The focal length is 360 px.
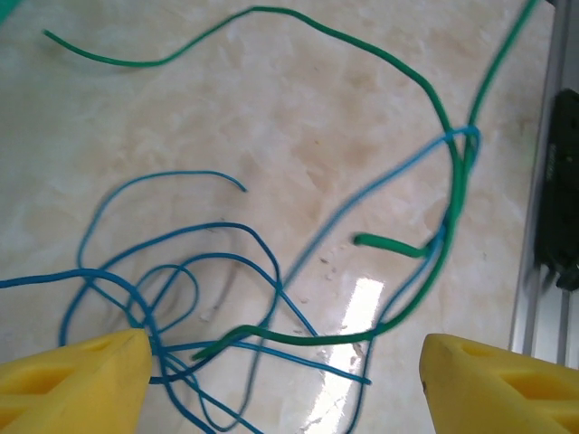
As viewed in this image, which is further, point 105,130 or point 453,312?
point 453,312

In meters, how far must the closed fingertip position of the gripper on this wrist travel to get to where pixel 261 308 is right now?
0.113

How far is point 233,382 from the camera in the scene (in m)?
0.188

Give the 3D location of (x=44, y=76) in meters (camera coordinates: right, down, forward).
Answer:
(-0.145, -0.087, 0.213)

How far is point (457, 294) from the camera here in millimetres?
245

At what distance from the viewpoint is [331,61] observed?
0.931ft

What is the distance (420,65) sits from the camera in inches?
12.34

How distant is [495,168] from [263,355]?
24.5cm

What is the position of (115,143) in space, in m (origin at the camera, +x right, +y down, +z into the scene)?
(-0.101, -0.046, 0.212)

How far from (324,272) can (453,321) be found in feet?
0.317

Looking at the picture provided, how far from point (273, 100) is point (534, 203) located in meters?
0.234

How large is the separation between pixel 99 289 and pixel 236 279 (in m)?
0.072

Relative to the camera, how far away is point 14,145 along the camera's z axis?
0.643 feet

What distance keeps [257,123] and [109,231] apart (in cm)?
11.8

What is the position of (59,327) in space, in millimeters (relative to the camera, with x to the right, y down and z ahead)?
(-111, 53, 174)

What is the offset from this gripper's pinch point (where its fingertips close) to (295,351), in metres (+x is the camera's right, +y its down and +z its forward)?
(0.006, 0.040, 0.108)

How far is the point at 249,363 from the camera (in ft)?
0.634

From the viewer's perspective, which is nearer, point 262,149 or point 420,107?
point 262,149

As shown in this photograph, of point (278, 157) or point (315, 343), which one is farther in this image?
point (278, 157)

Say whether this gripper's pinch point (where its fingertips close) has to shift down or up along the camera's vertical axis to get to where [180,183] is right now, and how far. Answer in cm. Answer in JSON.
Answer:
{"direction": "up", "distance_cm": 5.6}

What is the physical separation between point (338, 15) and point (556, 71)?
0.251 m

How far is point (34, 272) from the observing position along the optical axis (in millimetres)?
179

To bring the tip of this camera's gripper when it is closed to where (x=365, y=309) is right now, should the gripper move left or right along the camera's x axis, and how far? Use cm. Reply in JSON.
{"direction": "right", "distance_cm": 5.0}

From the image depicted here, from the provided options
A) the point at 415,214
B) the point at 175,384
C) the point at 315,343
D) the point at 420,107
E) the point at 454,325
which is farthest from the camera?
the point at 420,107

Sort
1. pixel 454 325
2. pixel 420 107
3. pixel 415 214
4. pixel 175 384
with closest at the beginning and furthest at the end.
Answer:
pixel 175 384 → pixel 454 325 → pixel 415 214 → pixel 420 107

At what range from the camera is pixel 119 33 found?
9.35 inches

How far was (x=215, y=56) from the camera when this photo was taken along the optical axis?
254mm
